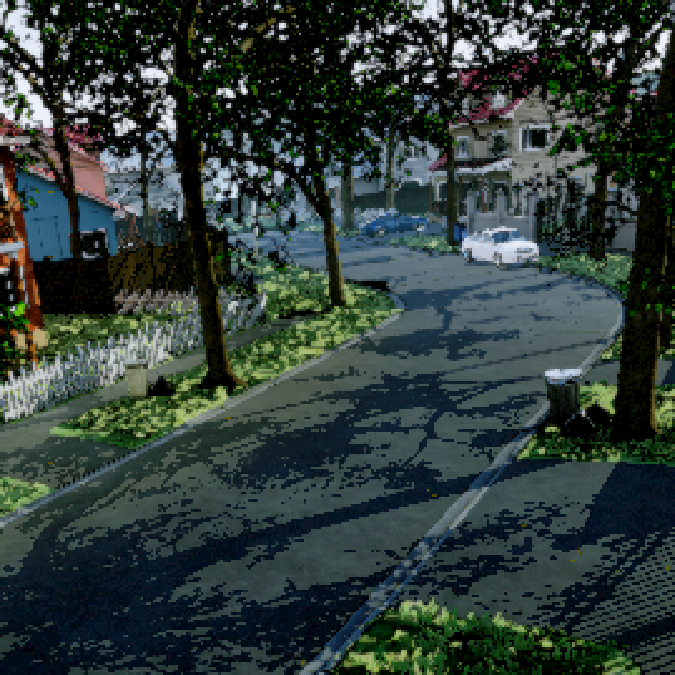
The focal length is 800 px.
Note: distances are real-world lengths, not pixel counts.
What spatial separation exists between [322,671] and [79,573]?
431 cm

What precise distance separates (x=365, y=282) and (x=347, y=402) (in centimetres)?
1862

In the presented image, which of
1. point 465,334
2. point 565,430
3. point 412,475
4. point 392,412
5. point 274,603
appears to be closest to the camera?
point 274,603

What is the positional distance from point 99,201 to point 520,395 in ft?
102

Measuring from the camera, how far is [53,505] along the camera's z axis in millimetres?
13246

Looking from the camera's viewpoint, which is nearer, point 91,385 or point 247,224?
point 91,385

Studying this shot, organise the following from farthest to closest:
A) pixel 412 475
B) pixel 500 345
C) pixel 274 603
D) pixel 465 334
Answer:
pixel 465 334
pixel 500 345
pixel 412 475
pixel 274 603

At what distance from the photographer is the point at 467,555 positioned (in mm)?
10616

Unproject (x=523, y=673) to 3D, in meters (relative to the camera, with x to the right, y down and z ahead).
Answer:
(1.81, 3.31, 7.79)

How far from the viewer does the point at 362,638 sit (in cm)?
882

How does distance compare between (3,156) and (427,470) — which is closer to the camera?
(427,470)

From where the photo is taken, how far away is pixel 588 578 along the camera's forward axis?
32.0ft

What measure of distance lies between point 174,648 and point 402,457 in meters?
6.64

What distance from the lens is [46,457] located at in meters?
15.5

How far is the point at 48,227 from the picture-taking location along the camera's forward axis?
138 ft

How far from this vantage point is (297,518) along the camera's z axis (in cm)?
1213

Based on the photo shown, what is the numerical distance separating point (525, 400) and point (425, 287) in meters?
16.3

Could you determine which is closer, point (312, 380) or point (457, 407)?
point (457, 407)

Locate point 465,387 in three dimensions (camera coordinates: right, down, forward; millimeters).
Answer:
(2789, 1228, 18643)

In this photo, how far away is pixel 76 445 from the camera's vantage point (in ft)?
53.3

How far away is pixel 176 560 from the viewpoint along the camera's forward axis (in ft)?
35.7

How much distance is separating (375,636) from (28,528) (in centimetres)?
649

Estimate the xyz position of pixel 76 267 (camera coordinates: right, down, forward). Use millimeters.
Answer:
(-10544, -2765, 31976)
